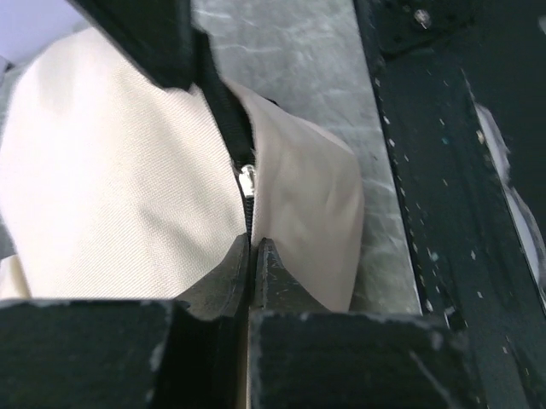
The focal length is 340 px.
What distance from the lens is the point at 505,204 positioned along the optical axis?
0.685 feet

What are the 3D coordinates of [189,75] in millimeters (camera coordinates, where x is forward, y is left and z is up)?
(113, 28, 45)

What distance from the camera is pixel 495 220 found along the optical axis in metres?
0.209

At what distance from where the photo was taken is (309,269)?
16.7 centimetres

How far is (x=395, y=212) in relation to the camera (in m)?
0.241

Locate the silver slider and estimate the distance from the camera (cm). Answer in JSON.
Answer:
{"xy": [246, 181], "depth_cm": 14.2}

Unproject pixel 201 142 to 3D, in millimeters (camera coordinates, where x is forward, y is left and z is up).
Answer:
(147, 31, 28)

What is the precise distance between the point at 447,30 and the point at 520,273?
0.189 m

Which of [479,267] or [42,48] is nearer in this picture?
[479,267]

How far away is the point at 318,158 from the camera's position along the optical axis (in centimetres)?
17.3

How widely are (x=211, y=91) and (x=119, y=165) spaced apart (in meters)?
0.058

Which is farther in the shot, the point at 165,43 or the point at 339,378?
the point at 165,43

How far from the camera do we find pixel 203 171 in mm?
148

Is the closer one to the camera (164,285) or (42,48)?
(164,285)

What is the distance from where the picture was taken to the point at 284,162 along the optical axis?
0.150 m

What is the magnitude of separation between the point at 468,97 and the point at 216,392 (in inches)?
10.23

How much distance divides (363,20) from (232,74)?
0.473 feet

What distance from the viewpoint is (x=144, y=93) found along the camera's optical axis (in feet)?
0.482
